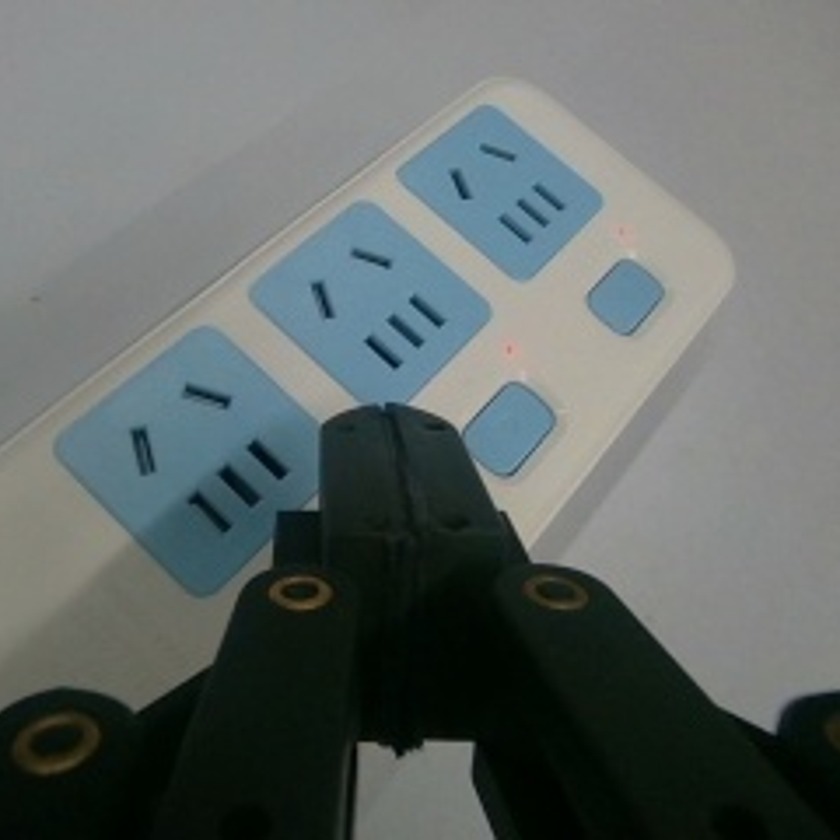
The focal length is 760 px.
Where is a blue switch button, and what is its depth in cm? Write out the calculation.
Location: (512, 428)
Endpoints: (486, 406), (531, 450)
Size in pixels = √((531 − 486)² + (450 − 406)²) = 63 px
Physical size ≈ 1.1 cm
Distance from the camera = focal length × physical size ÷ size in pixels = 760 × 1.1 ÷ 63 = 13.3 cm
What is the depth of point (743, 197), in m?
0.211
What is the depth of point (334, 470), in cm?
8.8
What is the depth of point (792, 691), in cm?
15.7
